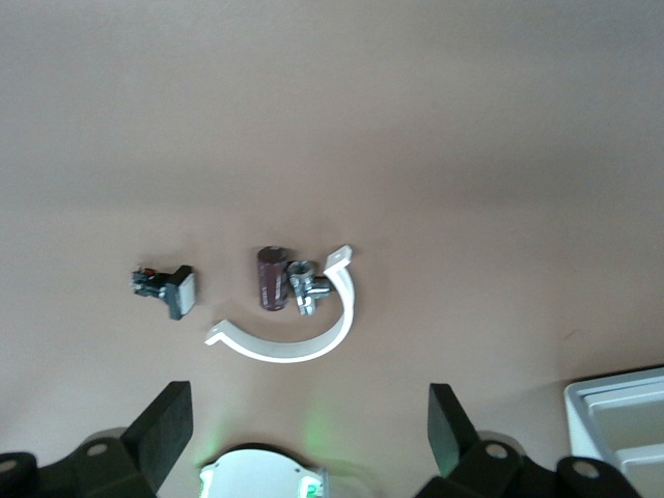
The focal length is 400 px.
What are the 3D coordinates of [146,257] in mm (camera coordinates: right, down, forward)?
(-195, 4, 414)

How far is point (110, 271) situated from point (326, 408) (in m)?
0.32

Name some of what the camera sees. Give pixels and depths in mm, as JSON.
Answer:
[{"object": "dark cylinder", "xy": [272, 278], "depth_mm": 385}, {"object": "metal fitting", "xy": [303, 287], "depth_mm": 401}, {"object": "small switch", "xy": [171, 292], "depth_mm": 399}]

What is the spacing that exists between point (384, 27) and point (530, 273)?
265 mm

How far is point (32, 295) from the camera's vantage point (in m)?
0.45

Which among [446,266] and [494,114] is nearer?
[494,114]

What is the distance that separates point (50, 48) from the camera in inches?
12.07

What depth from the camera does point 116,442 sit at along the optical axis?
10.8 centimetres

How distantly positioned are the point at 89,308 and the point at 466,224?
16.68 inches

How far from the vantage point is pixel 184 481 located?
675 millimetres

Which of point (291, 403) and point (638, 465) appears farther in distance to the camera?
point (291, 403)

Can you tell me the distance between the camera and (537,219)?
363 millimetres

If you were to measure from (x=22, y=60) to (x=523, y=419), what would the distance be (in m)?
0.65

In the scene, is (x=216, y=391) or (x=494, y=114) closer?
(x=494, y=114)

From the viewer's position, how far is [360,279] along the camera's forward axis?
41.3cm

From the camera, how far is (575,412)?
0.45 meters

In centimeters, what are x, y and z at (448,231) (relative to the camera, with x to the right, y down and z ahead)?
(10.6, -2.0, 37.6)

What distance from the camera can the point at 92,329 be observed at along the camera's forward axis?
0.48 meters
